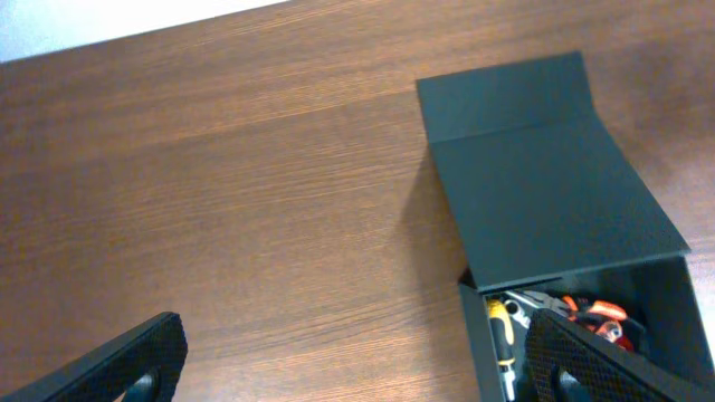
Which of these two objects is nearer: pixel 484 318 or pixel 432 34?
pixel 484 318

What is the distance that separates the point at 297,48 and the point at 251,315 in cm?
33.1

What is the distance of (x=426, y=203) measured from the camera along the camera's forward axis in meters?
0.431

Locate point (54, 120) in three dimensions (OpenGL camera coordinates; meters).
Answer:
(-0.386, 0.104, -0.454)

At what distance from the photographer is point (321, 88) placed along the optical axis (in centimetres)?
44.8

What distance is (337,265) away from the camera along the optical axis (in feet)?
1.403

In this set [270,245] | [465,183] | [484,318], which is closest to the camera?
[484,318]

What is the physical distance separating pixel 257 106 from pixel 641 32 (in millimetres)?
482

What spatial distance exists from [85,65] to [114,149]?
0.388ft

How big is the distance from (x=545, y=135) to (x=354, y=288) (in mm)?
286

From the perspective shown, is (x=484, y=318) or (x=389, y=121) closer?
(x=484, y=318)

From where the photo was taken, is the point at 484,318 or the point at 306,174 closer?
the point at 484,318

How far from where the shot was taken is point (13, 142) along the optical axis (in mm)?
453

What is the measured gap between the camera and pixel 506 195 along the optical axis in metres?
0.386

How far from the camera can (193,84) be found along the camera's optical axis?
1.487 ft

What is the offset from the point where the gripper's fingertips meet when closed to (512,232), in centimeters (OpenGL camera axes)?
(15.5, 0.3, -26.9)

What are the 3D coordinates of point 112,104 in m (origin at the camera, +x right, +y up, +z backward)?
(-0.312, 0.123, -0.454)

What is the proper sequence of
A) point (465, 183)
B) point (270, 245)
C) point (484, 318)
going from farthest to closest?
point (270, 245)
point (465, 183)
point (484, 318)

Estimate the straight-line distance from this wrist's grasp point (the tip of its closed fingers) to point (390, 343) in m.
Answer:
0.349

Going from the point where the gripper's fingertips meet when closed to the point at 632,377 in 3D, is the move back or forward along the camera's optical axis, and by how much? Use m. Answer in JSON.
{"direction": "back", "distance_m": 0.034}

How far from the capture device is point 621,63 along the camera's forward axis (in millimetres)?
439

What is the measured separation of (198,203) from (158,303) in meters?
0.127

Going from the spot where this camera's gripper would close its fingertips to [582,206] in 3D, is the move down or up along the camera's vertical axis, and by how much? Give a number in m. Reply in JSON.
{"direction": "up", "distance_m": 0.030}

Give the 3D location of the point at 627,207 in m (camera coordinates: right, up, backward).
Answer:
(0.271, -0.005, -0.363)

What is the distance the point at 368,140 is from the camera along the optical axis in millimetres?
441

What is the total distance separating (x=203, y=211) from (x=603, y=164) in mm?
461

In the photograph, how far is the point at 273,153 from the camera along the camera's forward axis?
1.452 feet
